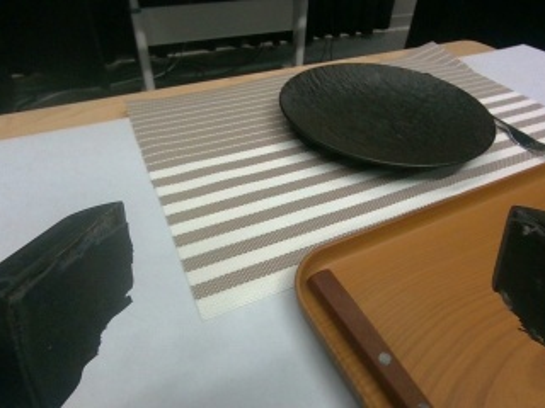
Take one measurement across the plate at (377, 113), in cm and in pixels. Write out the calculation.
Actual span: about 20.1 cm
Edges: (280, 100), (495, 131)
Apparent span = sqrt((495 - 280)^2 + (131 - 100)^2) = 217 px
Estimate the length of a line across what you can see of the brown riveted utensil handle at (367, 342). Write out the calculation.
Actual span: about 1.5 cm
Edges: (356, 351), (378, 335)
Apparent span = sqrt((378 - 356)^2 + (351 - 335)^2) = 27 px
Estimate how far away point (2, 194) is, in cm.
28.0
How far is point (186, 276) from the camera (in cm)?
23.1
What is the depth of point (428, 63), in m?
0.518
